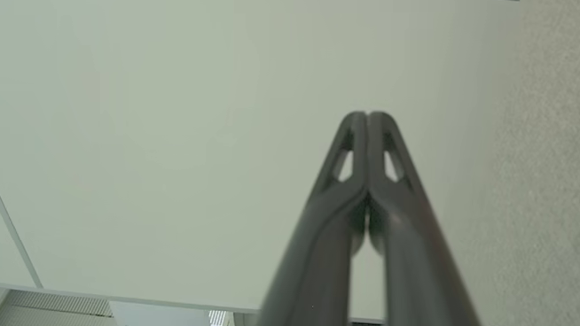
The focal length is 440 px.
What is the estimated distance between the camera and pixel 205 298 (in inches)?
52.68

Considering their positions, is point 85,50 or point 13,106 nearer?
point 85,50

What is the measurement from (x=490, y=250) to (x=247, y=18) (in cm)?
54.3

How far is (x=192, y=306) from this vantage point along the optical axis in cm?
135.8

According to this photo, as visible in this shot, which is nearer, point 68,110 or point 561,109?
point 561,109

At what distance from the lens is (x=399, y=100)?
2.597 ft

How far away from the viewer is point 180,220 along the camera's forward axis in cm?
111.7

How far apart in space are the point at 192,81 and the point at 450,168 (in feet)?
1.776

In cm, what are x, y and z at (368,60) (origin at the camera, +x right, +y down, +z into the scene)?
(13.6, -18.1, 74.6)

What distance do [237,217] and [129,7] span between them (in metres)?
0.529

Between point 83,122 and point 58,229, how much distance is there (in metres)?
0.384

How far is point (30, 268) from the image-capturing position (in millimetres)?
1331

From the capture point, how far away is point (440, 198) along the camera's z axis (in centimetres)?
95.3

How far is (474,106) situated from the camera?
0.775 metres

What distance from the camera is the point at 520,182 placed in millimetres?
315

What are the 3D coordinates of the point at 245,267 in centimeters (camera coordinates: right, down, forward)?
(-11.0, 26.4, 121.6)

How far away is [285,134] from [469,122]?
366 millimetres

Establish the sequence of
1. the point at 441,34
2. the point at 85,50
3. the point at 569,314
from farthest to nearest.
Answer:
the point at 85,50, the point at 441,34, the point at 569,314

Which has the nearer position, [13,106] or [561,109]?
[561,109]

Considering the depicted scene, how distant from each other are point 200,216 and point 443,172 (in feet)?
1.873

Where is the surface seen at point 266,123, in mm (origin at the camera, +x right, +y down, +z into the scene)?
(-45, -80, 879)

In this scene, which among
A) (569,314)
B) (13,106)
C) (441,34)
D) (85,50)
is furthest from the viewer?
(13,106)

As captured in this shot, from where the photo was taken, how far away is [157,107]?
892 millimetres
